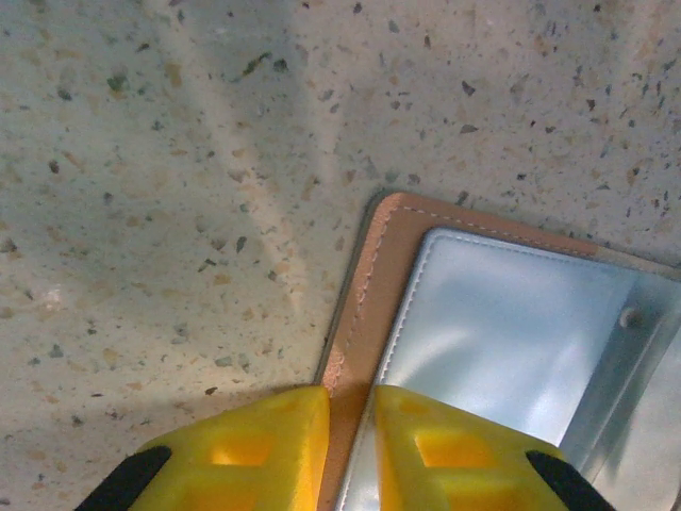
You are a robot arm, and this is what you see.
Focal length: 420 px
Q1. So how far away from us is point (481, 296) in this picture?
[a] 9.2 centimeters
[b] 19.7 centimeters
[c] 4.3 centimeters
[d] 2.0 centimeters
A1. a

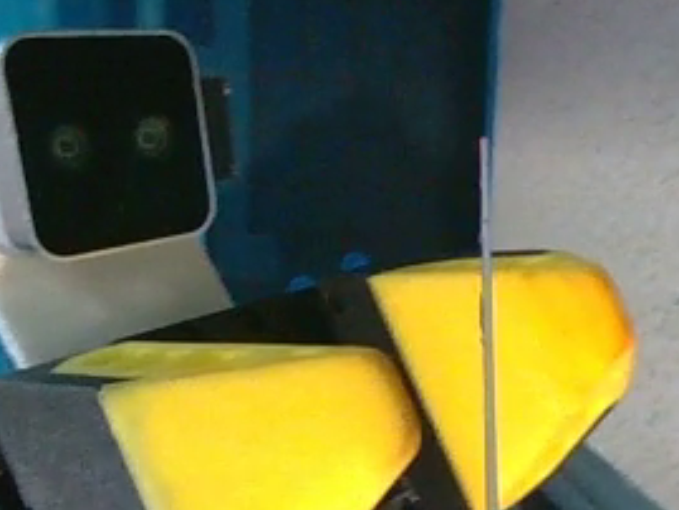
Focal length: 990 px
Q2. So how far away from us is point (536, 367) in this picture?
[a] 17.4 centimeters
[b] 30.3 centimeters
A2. a

